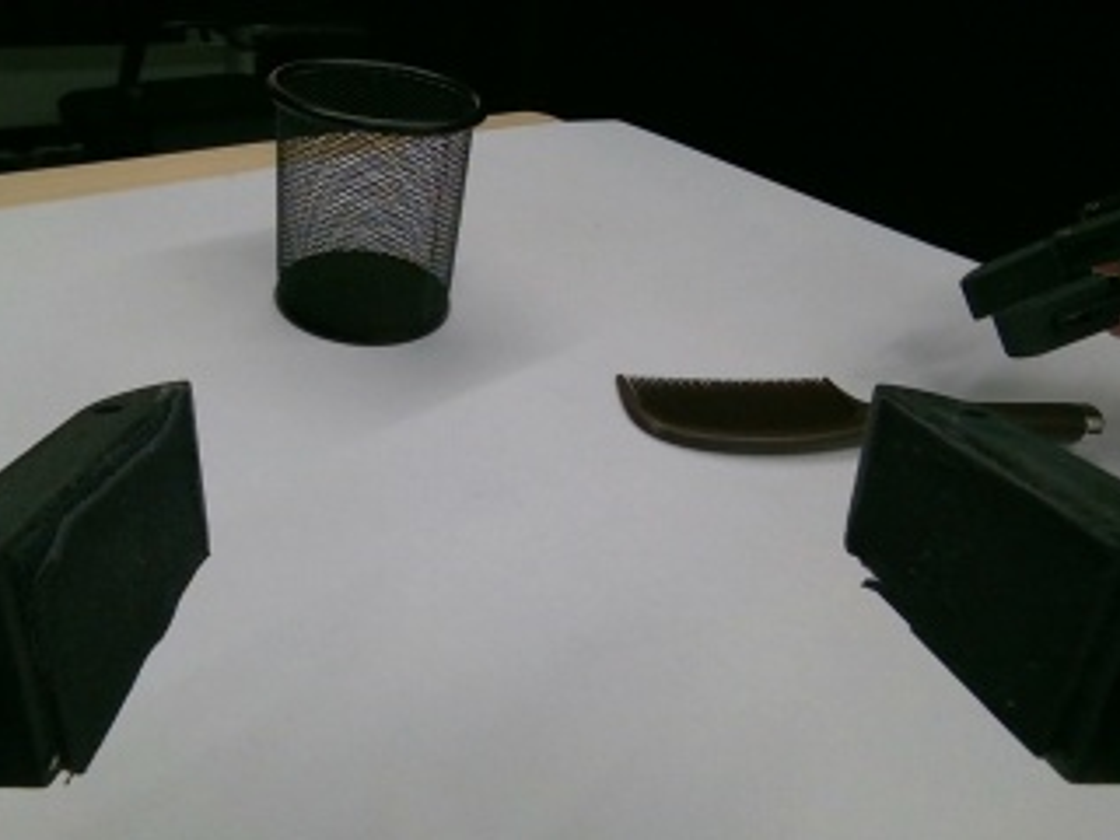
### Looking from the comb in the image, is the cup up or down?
up

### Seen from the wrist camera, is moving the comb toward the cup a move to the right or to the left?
left

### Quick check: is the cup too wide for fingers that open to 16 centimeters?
No.

